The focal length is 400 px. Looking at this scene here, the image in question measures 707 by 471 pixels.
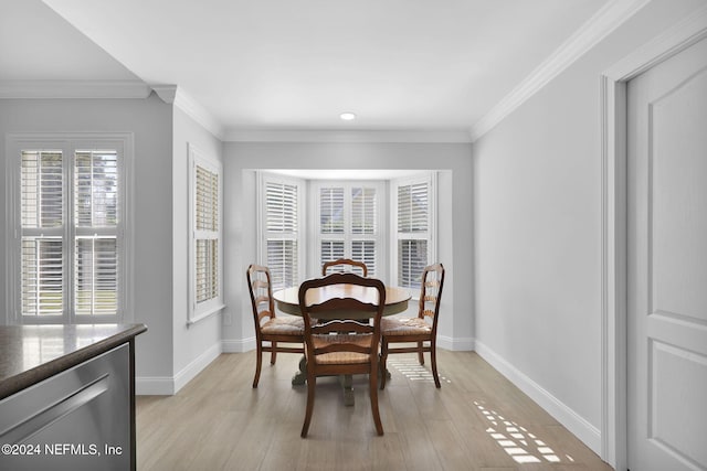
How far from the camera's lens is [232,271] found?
14.3ft

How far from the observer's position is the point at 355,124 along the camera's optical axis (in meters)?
4.16

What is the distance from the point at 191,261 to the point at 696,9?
3.58 metres

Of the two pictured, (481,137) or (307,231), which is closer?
(481,137)

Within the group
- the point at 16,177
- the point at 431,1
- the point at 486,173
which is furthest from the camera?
the point at 486,173

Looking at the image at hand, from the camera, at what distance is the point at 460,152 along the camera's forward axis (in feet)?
14.6

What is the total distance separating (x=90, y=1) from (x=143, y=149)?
1327 millimetres

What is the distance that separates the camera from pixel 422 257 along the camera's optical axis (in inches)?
191

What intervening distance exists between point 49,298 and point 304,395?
2159mm

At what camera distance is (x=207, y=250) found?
3932 millimetres

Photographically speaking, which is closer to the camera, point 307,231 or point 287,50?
point 287,50

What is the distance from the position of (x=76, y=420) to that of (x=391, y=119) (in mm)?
3526

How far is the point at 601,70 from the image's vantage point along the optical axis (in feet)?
7.27

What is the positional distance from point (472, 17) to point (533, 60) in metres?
0.77

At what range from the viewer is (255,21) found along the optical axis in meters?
2.21

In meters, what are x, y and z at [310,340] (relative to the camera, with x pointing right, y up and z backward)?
(-0.26, -0.65, -2.46)

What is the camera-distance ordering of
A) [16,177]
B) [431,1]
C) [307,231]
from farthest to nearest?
[307,231] → [16,177] → [431,1]

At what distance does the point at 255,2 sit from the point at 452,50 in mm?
1254

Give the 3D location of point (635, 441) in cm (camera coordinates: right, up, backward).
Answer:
(146, -107, -206)

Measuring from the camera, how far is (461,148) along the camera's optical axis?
444 cm

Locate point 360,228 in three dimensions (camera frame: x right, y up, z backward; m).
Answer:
(0.09, 0.09, -5.25)

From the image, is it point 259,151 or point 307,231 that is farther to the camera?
point 307,231

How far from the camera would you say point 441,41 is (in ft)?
8.05
